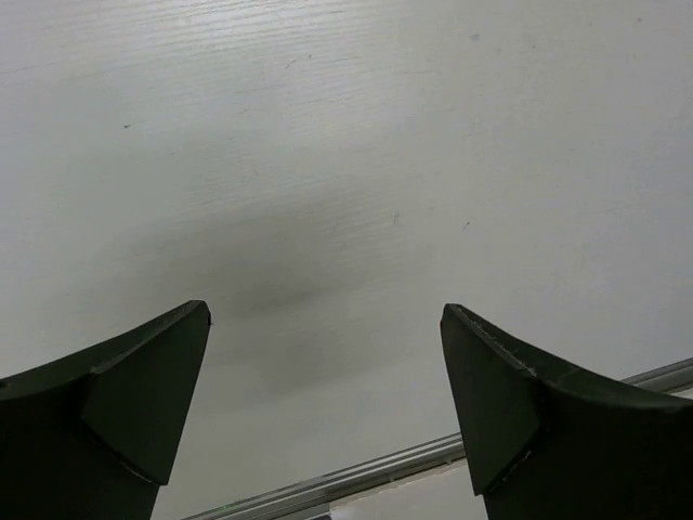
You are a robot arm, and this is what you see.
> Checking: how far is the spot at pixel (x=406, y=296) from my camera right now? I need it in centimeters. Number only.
30.9
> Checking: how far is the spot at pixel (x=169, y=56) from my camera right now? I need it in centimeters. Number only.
22.8
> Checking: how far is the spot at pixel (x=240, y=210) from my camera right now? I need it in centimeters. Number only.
26.4
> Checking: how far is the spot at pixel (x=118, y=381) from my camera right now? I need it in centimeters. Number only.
9.1
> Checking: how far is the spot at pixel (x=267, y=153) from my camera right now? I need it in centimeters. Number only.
25.5
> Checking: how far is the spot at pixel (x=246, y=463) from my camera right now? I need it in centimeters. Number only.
33.2
